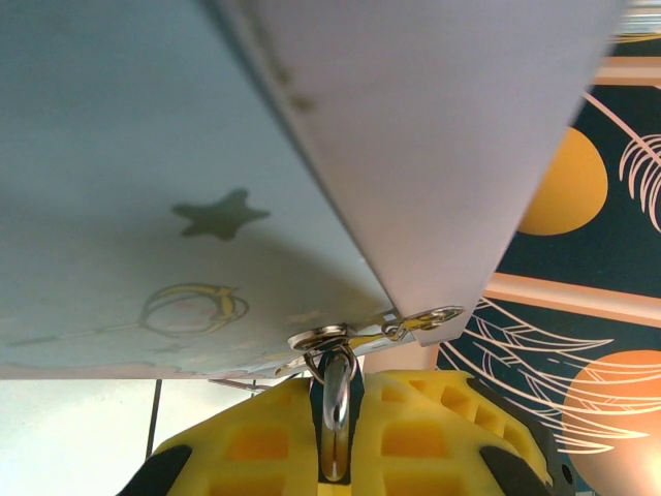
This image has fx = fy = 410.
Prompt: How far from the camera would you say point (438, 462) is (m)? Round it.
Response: around 0.06 meters

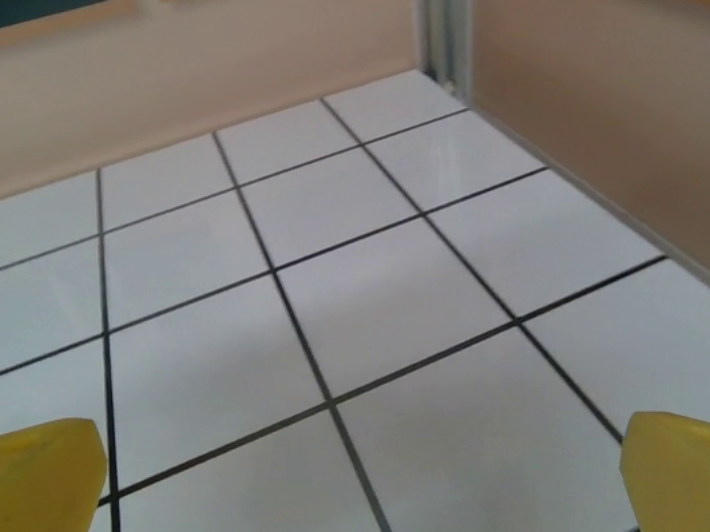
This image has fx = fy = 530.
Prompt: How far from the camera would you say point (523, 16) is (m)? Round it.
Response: around 0.40 meters

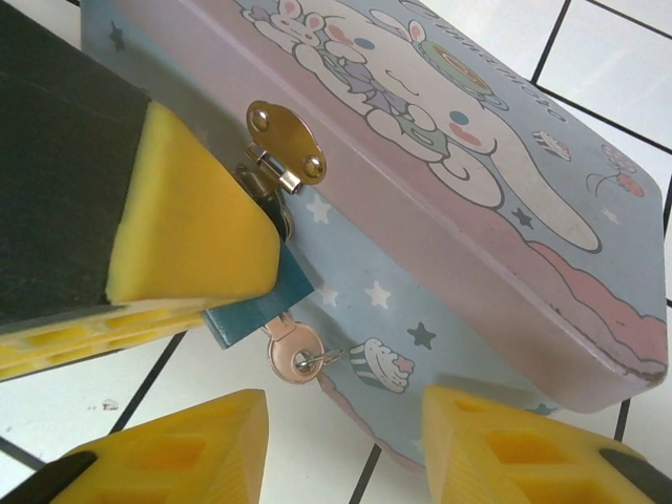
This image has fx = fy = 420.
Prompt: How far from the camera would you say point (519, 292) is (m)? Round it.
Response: around 0.08 meters

